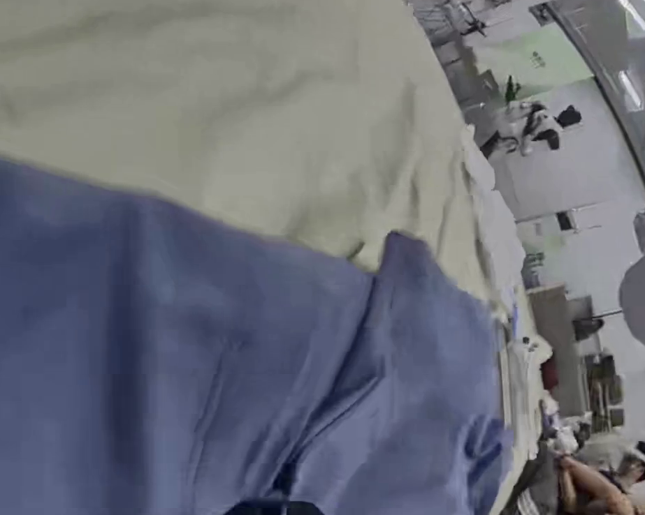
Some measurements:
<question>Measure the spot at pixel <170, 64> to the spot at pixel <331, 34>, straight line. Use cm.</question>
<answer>roughly 18.8 centimeters</answer>
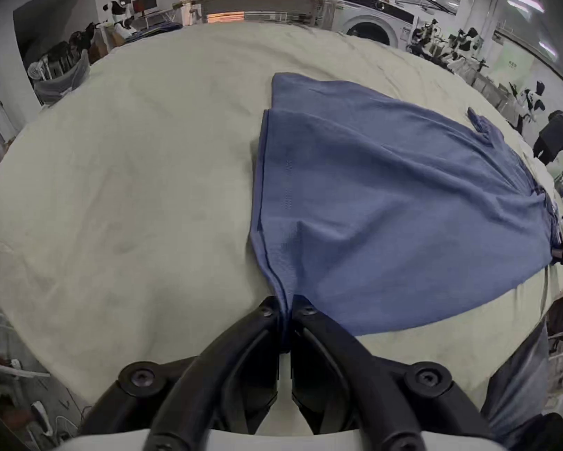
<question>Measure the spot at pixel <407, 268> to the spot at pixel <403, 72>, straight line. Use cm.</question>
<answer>roughly 48.1 centimeters</answer>
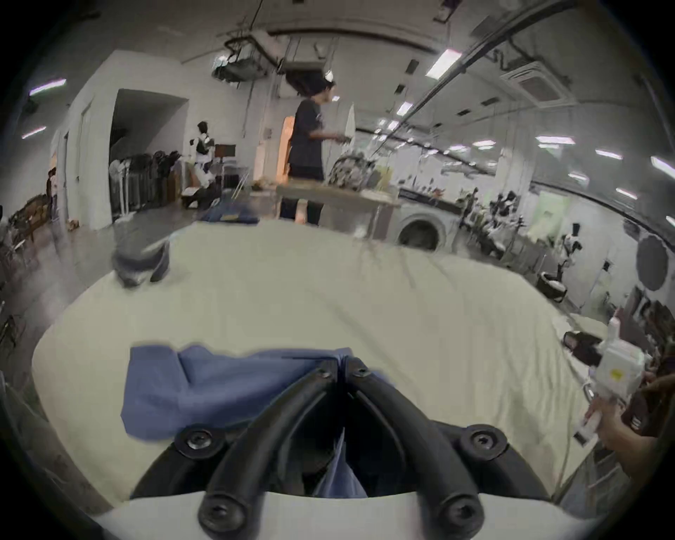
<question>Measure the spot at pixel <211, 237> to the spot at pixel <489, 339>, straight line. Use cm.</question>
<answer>roughly 99.4 centimeters</answer>
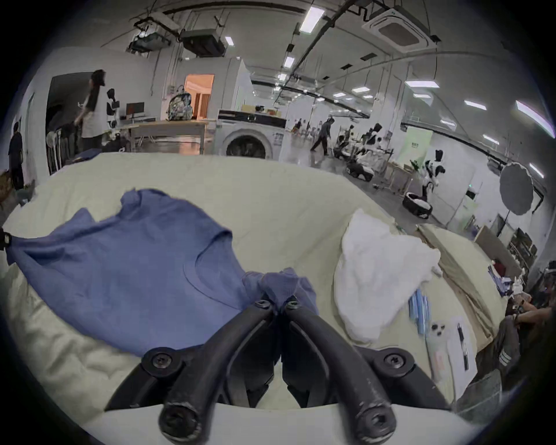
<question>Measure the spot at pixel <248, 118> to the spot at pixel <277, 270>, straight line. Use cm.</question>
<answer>roughly 129.7 centimeters</answer>
